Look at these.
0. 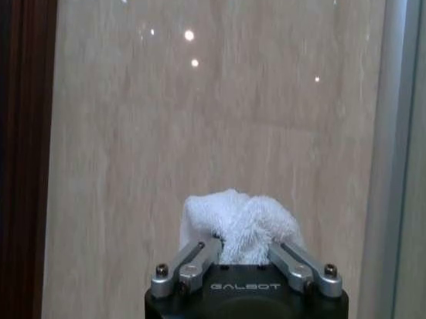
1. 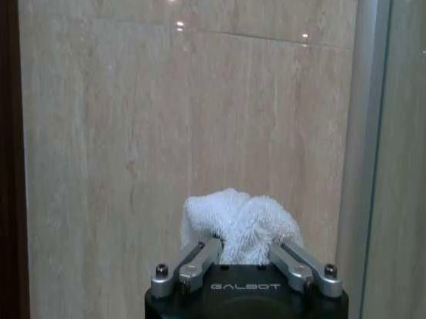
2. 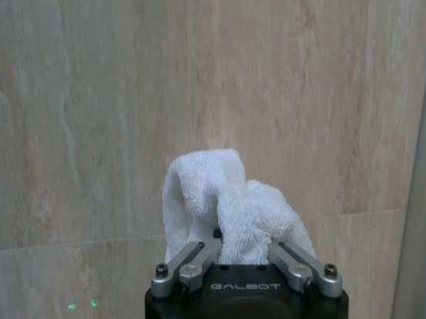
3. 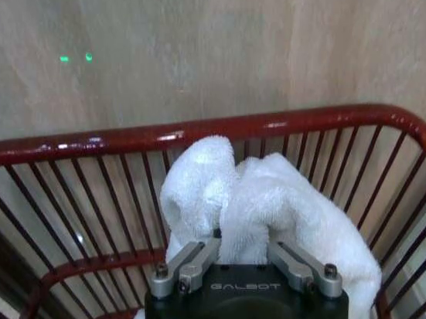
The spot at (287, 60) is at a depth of 0.196 m.
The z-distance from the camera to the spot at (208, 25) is 0.180 m.
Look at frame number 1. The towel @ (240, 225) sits 0.164 m from the camera.
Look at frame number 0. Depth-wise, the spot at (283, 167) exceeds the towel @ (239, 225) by 0.239 m.
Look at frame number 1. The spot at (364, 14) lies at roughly 0.385 m from the camera.
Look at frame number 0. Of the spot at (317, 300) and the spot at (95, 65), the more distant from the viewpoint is the spot at (95, 65).
